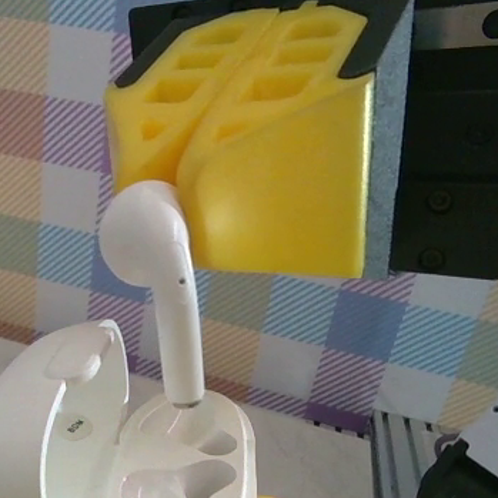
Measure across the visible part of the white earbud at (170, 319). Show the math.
Real size ≈ 3.3 cm
Edge pixels: (127, 188), (198, 402)
Size in the image = √((198 - 127)² + (402 - 188)²) = 225 px
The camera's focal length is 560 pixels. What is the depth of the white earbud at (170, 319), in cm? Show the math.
Depth = focal length × real size / size in the image = 560 × 3.3 / 225 = 8.2 cm
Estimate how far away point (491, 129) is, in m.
0.13
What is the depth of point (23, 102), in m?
0.77
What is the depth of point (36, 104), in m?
0.77
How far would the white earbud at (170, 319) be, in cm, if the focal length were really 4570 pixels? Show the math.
Depth = focal length × real size / size in the image = 4570 × 3.3 / 225 = 67.0 cm
